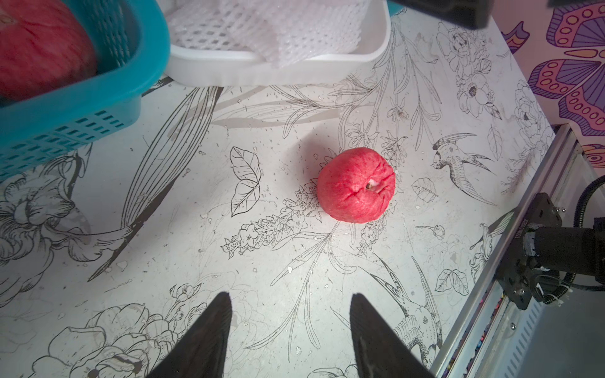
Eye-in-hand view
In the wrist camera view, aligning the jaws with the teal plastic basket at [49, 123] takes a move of 103 millimeters to the left and 70 millimeters up.
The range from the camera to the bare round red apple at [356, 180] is 184 millimeters.
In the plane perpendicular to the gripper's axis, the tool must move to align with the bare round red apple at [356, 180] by 55 millimeters to the right and 9 millimeters up.
